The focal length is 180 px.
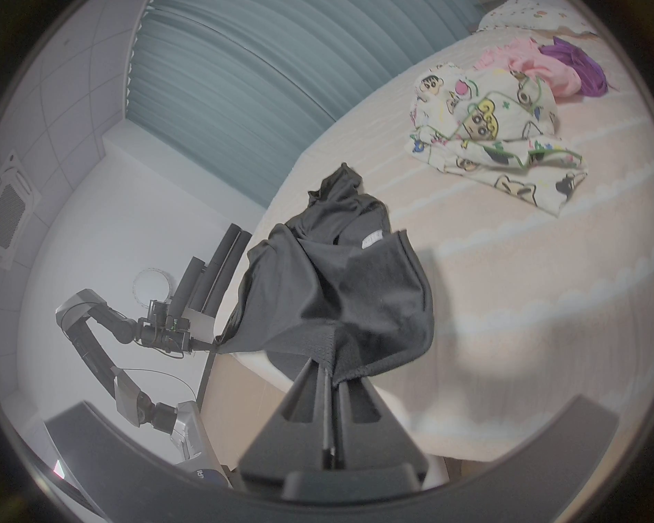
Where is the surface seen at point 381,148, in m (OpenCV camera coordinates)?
(0.123, -0.256, 0.355)

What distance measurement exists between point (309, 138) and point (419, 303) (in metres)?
1.891

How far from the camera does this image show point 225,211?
7.057 ft

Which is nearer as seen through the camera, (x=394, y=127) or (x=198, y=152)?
(x=394, y=127)

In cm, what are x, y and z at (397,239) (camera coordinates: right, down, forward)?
(6.0, -1.9, 14.5)

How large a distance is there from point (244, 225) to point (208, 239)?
0.539 meters

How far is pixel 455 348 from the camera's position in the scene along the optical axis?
108mm

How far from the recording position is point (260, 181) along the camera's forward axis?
2.170m

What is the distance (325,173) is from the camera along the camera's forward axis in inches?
21.56

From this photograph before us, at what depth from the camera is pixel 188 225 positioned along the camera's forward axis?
1.887 m

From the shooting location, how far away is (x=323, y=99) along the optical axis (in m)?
1.180

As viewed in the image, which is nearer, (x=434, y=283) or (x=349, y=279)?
(x=434, y=283)

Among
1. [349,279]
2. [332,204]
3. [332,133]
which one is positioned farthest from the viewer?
[332,133]

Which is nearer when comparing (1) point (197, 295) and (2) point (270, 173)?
(1) point (197, 295)

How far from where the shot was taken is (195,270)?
1774mm

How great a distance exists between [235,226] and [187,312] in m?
1.251

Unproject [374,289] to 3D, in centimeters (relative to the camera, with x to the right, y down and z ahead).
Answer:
(4.7, 2.8, 17.0)

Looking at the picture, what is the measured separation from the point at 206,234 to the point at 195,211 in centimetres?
35.2

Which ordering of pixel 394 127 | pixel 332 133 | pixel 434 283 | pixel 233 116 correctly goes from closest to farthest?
pixel 434 283 → pixel 394 127 → pixel 332 133 → pixel 233 116

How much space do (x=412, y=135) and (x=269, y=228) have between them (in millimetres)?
636

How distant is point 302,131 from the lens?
148.2 centimetres

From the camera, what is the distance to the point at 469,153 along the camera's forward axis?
13.7 cm

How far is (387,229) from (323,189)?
23.6 centimetres
